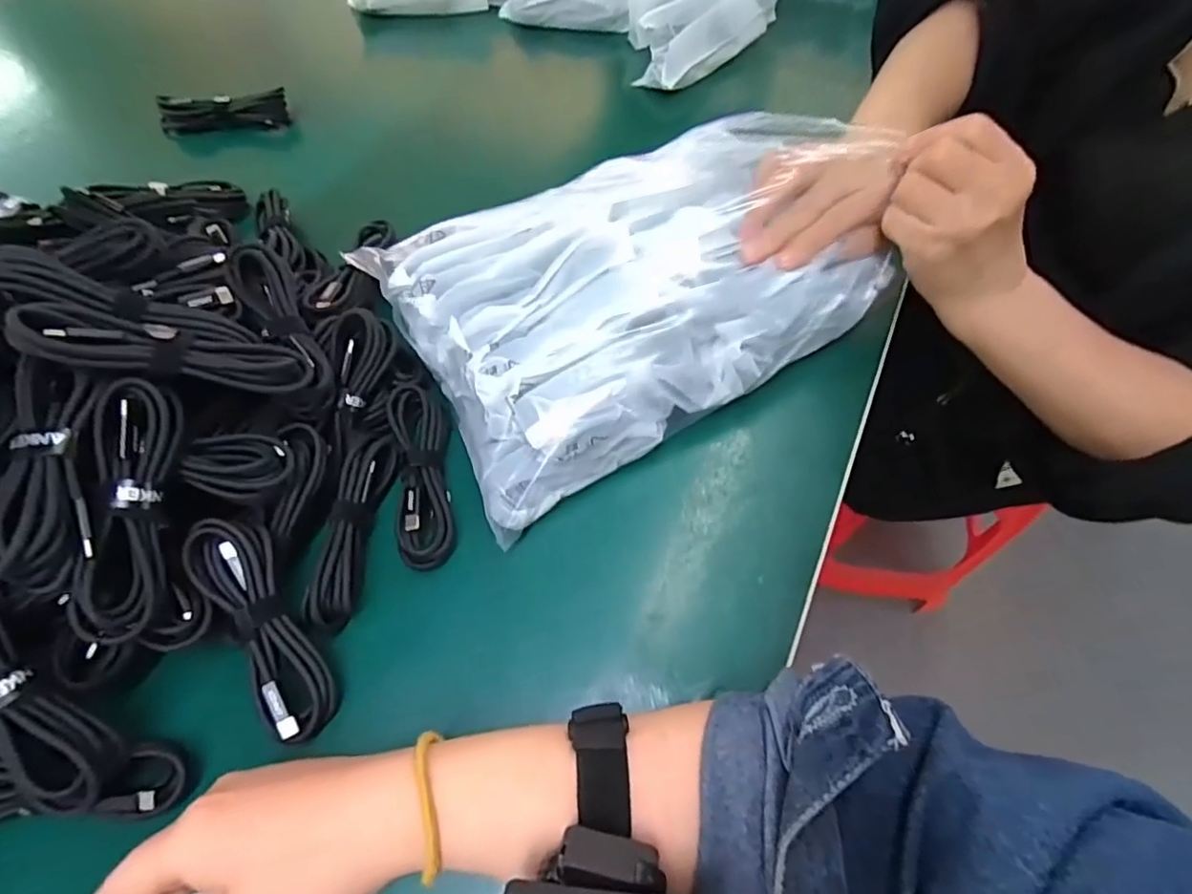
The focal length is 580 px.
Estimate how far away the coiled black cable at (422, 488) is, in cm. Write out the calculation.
Edge pixels: (415, 382), (430, 570)
Actual size ≈ 11.3 cm
Size in pixels = sqrt((430 - 415)^2 + (570 - 382)^2) = 189 px
Depth = focal length * actual size / size in pixels = 580 * 11.3 / 189 = 34.7 cm
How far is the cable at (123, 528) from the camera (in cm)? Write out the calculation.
Edge pixels: (145, 379), (110, 646)
Actual size ≈ 12.0 cm
Size in pixels = sqrt((145 - 110)^2 + (646 - 379)^2) = 269 px
Depth = focal length * actual size / size in pixels = 580 * 12.0 / 269 = 25.9 cm
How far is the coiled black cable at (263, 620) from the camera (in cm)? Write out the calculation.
Edge pixels: (208, 518), (318, 733)
Actual size ≈ 11.9 cm
Size in pixels = sqrt((318 - 208)^2 + (733 - 518)^2) = 242 px
Depth = focal length * actual size / size in pixels = 580 * 11.9 / 242 = 28.5 cm
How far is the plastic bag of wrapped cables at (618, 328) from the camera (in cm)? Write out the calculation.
Edge pixels: (437, 381), (890, 141)
Actual size ≈ 33.3 cm
Size in pixels = sqrt((890 - 437)^2 + (381 - 141)^2) = 513 px
Depth = focal length * actual size / size in pixels = 580 * 33.3 / 513 = 37.6 cm
